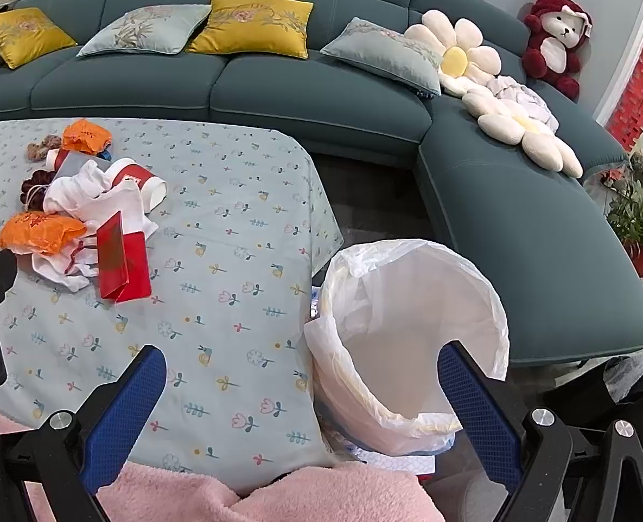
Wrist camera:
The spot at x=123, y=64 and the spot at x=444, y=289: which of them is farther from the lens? The spot at x=123, y=64 lies farther out.
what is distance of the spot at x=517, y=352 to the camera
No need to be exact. About 548mm.
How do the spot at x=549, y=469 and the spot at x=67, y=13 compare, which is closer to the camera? The spot at x=549, y=469 is in front.
